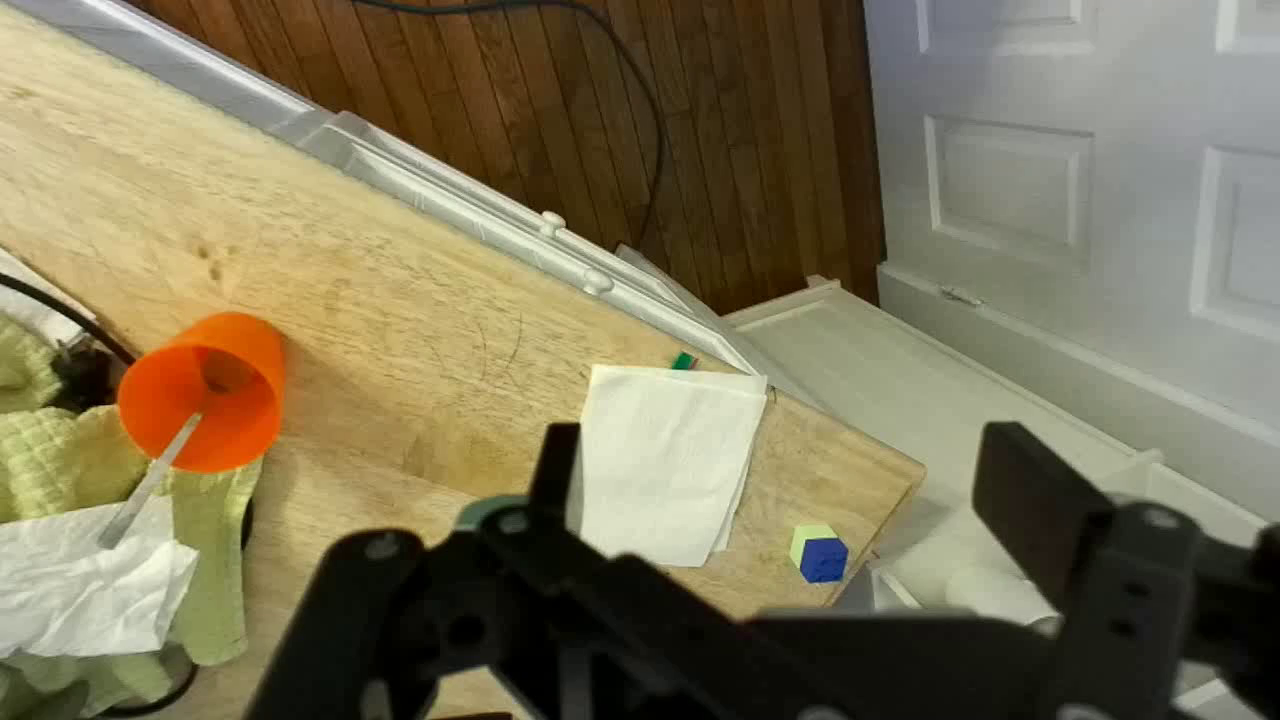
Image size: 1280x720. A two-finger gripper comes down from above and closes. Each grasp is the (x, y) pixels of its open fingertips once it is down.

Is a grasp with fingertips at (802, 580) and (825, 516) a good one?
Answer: Yes

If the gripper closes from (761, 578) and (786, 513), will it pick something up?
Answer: No

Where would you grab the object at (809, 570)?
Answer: [[785, 572], [842, 526]]

